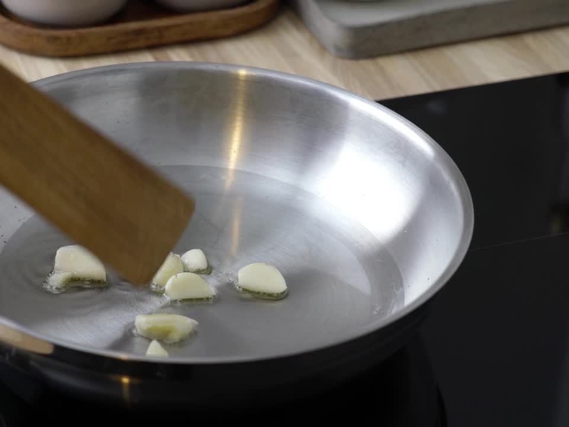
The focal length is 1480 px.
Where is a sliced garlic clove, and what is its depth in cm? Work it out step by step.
Position in the image: (75, 270)
Opposite edges: (45, 280), (104, 265)
Size in pixels = sqrt((104 - 45)^2 + (280 - 265)^2) = 61 px
Physical size ≈ 2.9 cm
Distance = focal length * physical size / size in pixels = 1480 * 2.9 / 61 = 70.4 cm
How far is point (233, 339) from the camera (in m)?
0.68
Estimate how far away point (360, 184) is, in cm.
76.1
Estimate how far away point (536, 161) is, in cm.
84.0
